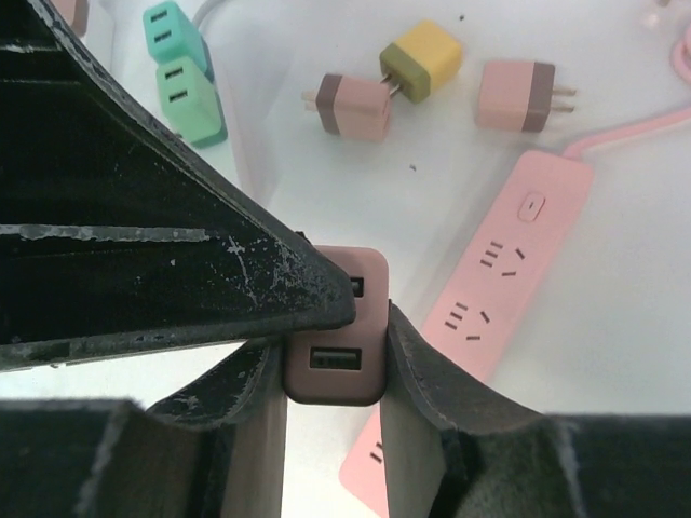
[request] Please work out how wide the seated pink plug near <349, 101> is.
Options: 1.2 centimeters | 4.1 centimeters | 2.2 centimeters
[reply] 4.1 centimeters
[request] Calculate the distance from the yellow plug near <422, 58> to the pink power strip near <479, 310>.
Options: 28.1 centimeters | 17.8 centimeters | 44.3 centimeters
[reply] 17.8 centimeters
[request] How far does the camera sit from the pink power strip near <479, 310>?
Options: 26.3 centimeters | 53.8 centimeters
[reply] 26.3 centimeters
